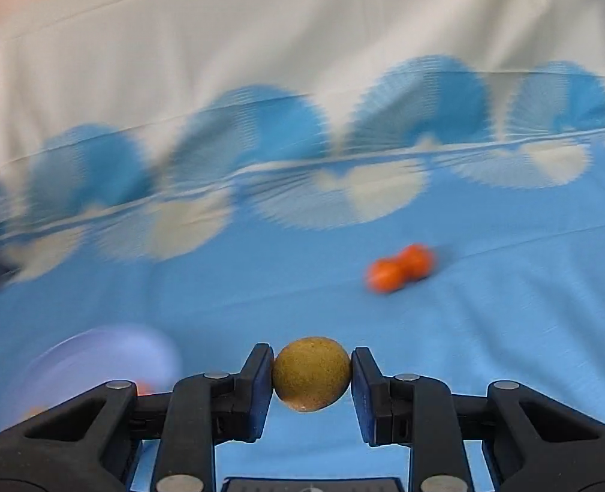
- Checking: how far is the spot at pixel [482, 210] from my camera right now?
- It's 54.2 centimeters away.
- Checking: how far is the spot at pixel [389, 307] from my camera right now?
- It's 43.4 centimeters away.
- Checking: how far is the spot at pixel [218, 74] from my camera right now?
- It's 64.7 centimeters away.
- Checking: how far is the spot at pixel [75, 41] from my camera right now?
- It's 60.9 centimeters away.
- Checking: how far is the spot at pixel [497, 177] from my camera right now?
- It's 60.3 centimeters away.
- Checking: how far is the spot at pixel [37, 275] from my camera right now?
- It's 61.8 centimeters away.
